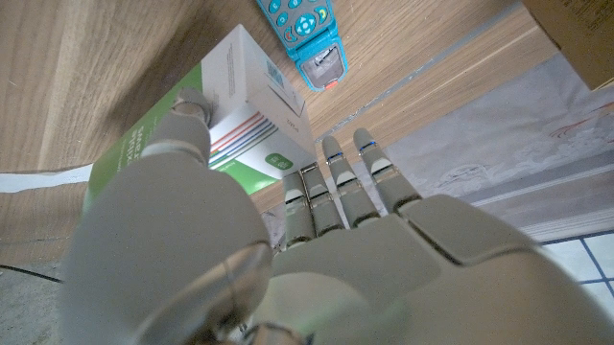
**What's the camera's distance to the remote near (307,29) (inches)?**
8 in

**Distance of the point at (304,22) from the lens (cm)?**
19 cm

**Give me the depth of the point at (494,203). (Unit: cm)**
46 cm

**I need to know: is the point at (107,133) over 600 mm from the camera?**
no

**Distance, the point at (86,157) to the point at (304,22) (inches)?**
13 in

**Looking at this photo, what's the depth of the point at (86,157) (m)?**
0.28 m

